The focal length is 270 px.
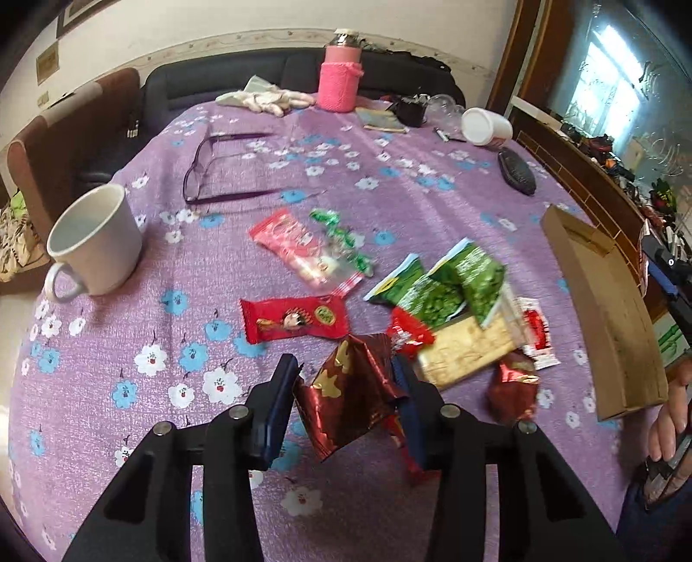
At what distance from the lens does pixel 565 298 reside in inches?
9.17

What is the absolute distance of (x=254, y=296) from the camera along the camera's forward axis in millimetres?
185

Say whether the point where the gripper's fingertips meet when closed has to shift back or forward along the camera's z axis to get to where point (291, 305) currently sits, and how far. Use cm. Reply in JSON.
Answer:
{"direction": "forward", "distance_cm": 3.3}

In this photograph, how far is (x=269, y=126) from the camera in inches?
14.71

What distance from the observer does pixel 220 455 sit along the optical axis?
5.6 centimetres

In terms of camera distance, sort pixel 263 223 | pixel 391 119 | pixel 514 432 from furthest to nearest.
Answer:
pixel 391 119
pixel 263 223
pixel 514 432

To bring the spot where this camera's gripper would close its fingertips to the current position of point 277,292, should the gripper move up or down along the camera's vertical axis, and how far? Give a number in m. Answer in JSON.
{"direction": "up", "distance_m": 0.034}

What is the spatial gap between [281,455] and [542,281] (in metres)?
0.30

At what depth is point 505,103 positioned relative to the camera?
1106 millimetres

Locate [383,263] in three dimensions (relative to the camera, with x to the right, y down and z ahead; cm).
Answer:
(3.3, -2.3, 22.0)

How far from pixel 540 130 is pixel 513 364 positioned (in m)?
1.39

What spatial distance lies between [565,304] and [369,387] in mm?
275

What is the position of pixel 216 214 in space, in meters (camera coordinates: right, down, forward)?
(-0.125, -0.075, 0.232)

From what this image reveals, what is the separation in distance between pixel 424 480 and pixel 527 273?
23.4cm

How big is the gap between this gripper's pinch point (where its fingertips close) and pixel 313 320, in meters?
0.04

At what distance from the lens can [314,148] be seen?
330 mm

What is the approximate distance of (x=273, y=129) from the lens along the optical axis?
1.200ft

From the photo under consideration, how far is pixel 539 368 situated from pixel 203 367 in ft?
0.83

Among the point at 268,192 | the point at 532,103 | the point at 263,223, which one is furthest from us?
the point at 532,103

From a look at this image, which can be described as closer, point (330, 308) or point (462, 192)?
point (330, 308)

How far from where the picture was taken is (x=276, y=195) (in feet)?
0.84

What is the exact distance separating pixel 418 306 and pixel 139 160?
431 mm

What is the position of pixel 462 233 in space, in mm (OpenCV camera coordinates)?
(123, -60, 254)

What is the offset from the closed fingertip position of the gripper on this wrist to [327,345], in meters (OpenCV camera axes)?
(-0.011, 0.001, 0.040)

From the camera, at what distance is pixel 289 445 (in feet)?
0.43

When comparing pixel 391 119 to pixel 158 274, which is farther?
pixel 391 119

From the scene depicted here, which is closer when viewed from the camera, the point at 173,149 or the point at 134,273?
the point at 134,273
